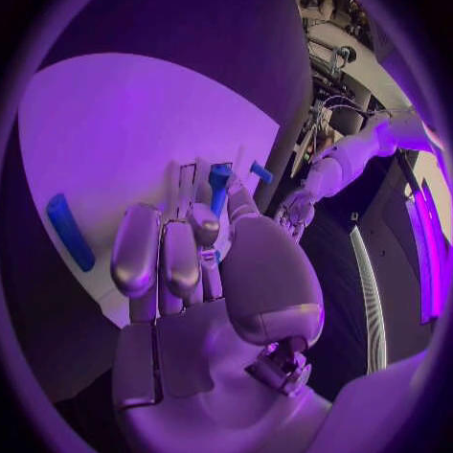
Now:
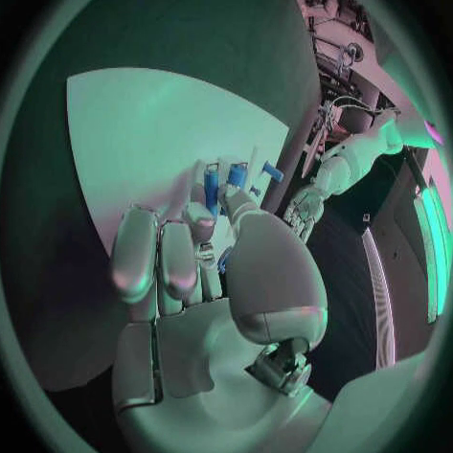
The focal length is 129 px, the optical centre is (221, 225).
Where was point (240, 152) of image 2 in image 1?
[225, 151]
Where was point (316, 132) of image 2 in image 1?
[306, 132]
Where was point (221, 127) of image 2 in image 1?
[200, 122]
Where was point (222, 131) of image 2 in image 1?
[202, 126]
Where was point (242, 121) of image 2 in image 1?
[226, 115]
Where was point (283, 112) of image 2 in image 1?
[273, 109]
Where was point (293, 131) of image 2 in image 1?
[283, 131]
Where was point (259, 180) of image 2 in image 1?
[246, 181]
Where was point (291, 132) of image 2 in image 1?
[281, 132]
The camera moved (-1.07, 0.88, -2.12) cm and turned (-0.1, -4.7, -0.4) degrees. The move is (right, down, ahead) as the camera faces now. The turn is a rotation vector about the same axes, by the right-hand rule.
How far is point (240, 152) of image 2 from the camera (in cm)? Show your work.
Match in image 1: (225, 151)
Lens distortion: too large to triangulate
Depth ≈ 18.1 cm
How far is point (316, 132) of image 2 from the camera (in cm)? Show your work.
Match in image 1: (306, 132)
Lens distortion: too large to triangulate
Depth ≈ 108.7 cm
